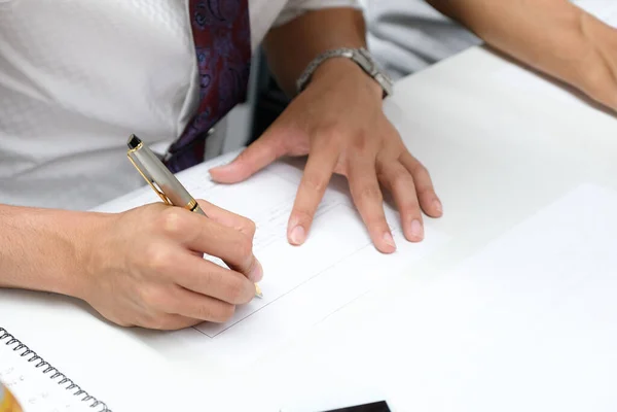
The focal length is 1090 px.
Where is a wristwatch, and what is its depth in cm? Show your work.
Position in the image: (355, 58)
Edge pixels: (309, 65), (391, 78)
Apparent span = sqrt((391 - 309)**2 + (78 - 65)**2) = 83 px
Real span ~ 7.0 cm
Depth = focal length * real span / apparent span = 1090 * 7.0 / 83 = 91.9 cm
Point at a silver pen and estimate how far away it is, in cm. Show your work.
Position in the image: (164, 180)
Edge pixels: (129, 137), (262, 296)
Apparent span = sqrt((262 - 129)**2 + (296 - 137)**2) = 207 px
Real span ~ 12.1 cm
Depth = focal length * real span / apparent span = 1090 * 12.1 / 207 = 63.7 cm
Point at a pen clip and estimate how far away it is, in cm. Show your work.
Position in the image: (149, 180)
Edge pixels: (128, 152), (170, 205)
Apparent span = sqrt((170 - 128)**2 + (205 - 152)**2) = 68 px
Real span ~ 4.0 cm
Depth = focal length * real span / apparent span = 1090 * 4.0 / 68 = 64.1 cm
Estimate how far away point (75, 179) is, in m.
0.897
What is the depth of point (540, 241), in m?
0.741
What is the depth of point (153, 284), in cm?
62.7
